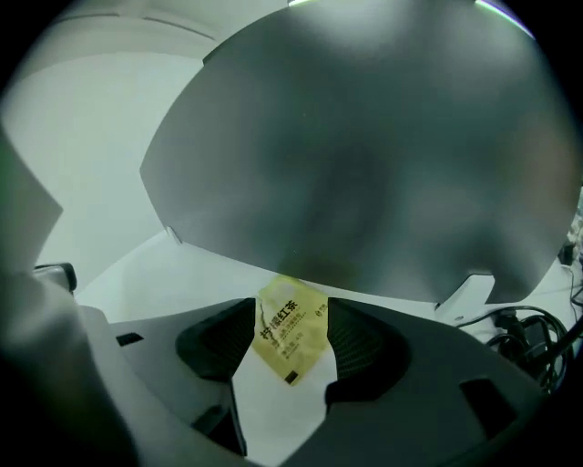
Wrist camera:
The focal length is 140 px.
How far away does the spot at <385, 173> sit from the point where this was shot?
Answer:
The spot at <385, 173> sits about 7 centimeters away.
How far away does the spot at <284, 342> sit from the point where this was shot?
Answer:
The spot at <284, 342> sits about 10 centimeters away.
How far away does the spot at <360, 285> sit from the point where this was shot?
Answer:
The spot at <360, 285> sits about 12 centimeters away.
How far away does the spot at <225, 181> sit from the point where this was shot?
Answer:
The spot at <225, 181> sits about 13 centimeters away.
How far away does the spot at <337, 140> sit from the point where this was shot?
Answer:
The spot at <337, 140> sits about 7 centimeters away.
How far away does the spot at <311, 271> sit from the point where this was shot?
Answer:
The spot at <311, 271> sits about 14 centimeters away.
